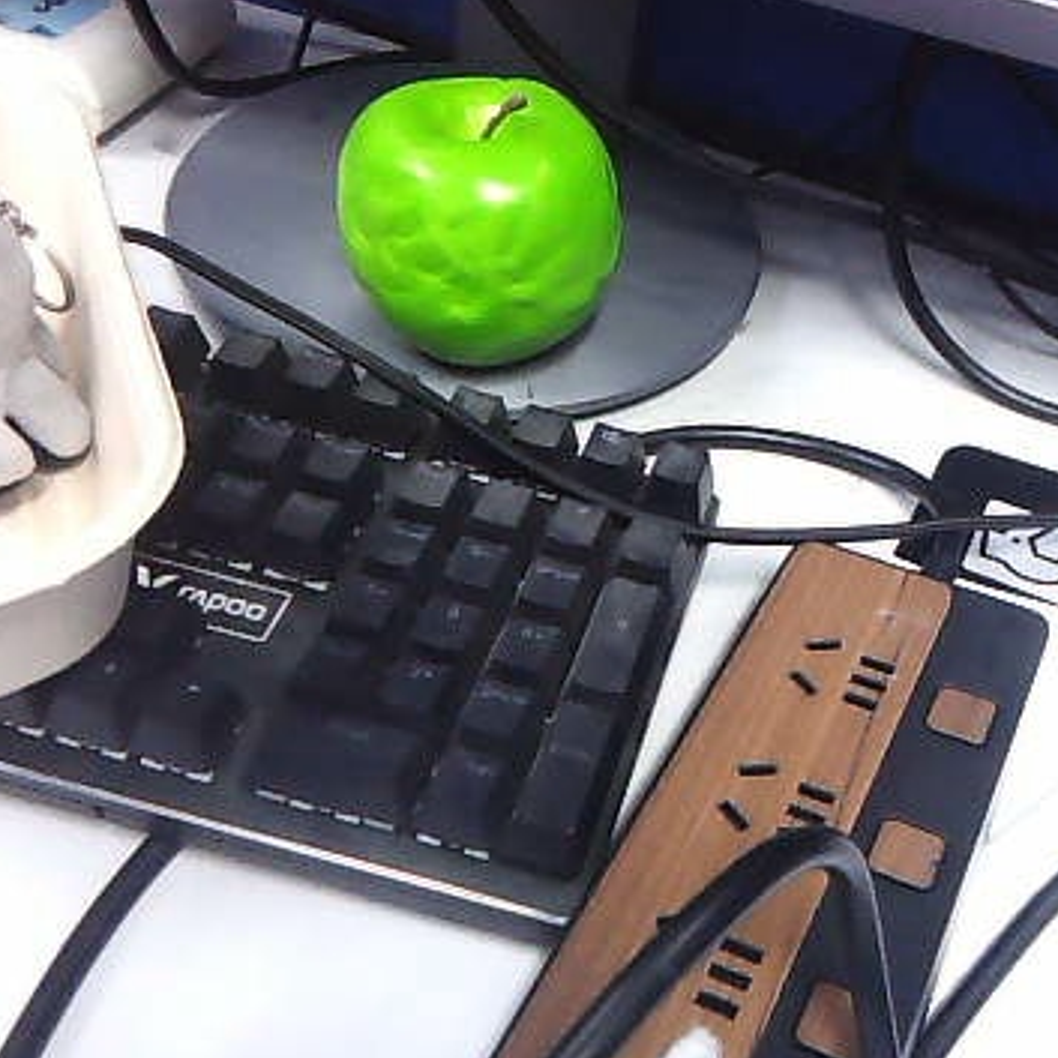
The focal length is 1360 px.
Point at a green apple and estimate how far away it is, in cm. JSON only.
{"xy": [481, 214], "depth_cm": 36.2}
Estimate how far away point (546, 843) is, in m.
0.28
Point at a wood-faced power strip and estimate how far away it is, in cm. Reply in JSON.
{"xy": [756, 732], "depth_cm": 31.2}
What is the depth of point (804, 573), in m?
0.35
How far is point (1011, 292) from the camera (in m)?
0.50
